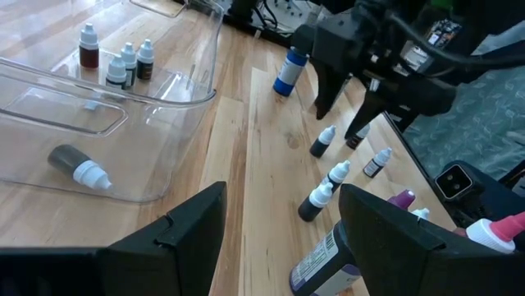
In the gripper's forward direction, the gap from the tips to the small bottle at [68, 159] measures 2.9 inches.
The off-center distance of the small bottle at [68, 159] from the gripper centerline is 5.9 inches to the left.
